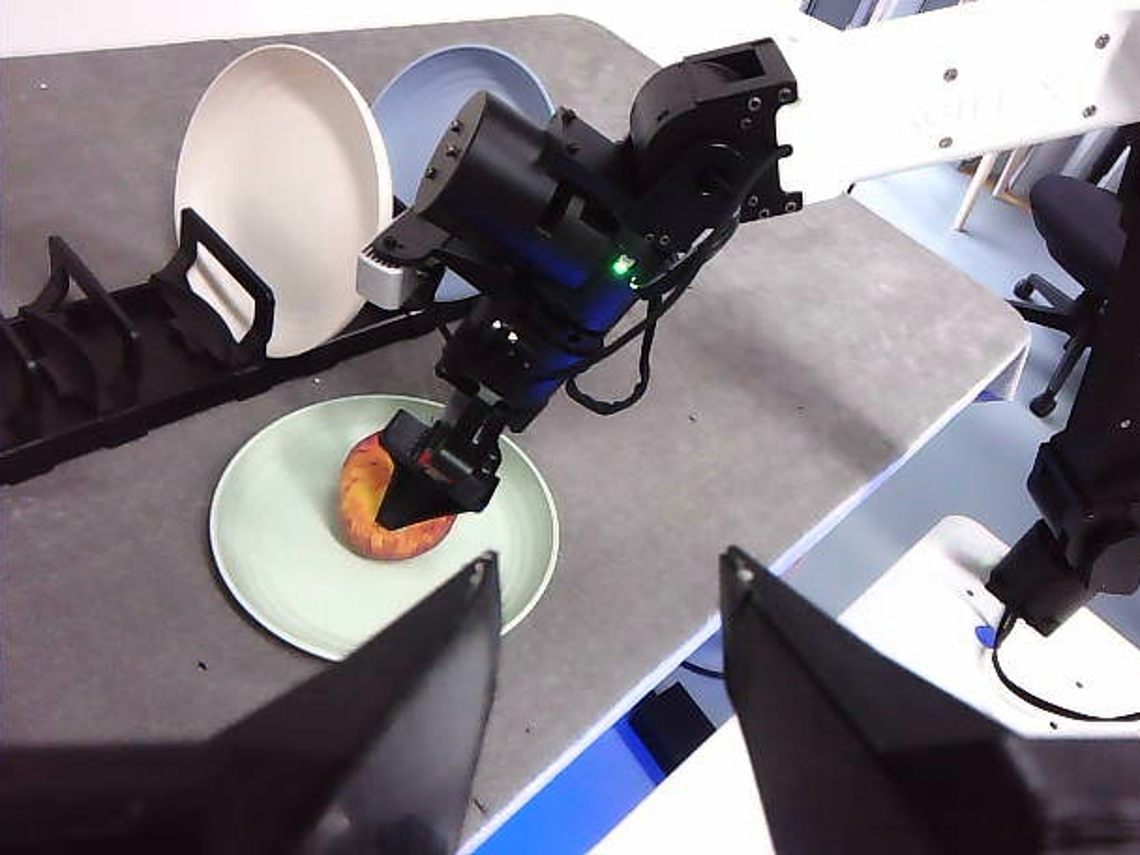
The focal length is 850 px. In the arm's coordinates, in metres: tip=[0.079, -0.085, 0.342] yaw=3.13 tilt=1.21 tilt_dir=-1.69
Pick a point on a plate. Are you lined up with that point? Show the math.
Plate: pixel (287, 565)
Spot straight below the gripper: below the picture
Gap right in the picture: about -0.098 m
Gap up in the picture: about 0.232 m
Picture right, in the arm's axes = (cos(yaw), sin(yaw)) = (cos(3.13), sin(3.13)) = (-1.000, 0.012)
Picture up, in the arm's axes = (-sin(yaw), cos(yaw)) = (-0.012, -1.000)
Move = gap right * picture right + gap up * picture up = -0.098 * (-1.000, 0.012) + 0.232 * (-0.012, -1.000) = (0.095, -0.233) m
Target = tip + move = (0.079, -0.085) + (0.095, -0.233) = (0.174, -0.318) m
Length of the move = sqrt(0.095^2 + (-0.233)^2) = 0.252 m
Lined up (within 0.02 m)? 0.252 >= 0.02, so no
